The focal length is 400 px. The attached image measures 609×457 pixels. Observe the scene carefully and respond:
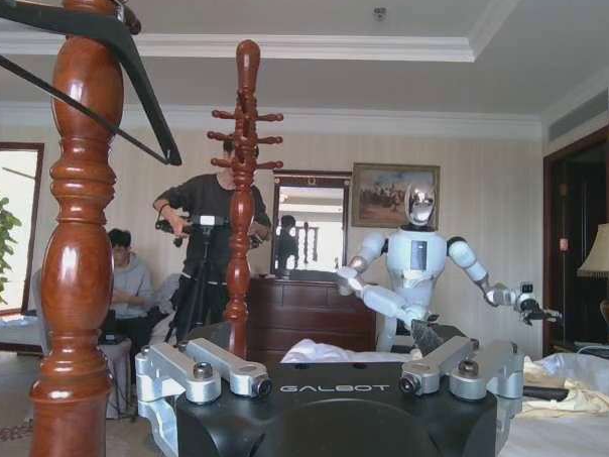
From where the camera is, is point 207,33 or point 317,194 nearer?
point 207,33

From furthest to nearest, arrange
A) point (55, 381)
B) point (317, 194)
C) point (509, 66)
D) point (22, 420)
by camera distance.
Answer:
1. point (317, 194)
2. point (509, 66)
3. point (22, 420)
4. point (55, 381)

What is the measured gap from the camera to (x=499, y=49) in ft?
8.931

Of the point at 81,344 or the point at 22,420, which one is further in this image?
the point at 22,420

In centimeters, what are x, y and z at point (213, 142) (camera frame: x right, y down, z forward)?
(-89.9, -84.5, 393.4)

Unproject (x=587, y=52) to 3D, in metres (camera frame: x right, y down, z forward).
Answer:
(1.928, -1.196, 2.729)

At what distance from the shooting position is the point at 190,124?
12.986 feet

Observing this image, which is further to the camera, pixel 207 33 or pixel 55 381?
pixel 207 33

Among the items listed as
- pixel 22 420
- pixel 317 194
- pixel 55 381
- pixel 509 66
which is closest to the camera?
pixel 55 381

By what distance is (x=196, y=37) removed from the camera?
2927 millimetres

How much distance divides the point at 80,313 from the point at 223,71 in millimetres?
3042

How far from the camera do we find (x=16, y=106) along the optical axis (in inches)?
160.47

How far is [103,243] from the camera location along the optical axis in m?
0.496

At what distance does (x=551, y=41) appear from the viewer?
2611 millimetres

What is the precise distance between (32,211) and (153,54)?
7.181ft

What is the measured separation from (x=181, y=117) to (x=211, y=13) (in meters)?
1.475

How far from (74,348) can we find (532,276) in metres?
3.994

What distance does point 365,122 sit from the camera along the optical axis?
152.67 inches

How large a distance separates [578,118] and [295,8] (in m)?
2.436

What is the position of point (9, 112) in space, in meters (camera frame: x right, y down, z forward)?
(-3.047, -1.199, 4.076)

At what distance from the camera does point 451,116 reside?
383.2cm

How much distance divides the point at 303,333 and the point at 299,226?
1017 millimetres

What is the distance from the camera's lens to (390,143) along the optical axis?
3.845 m
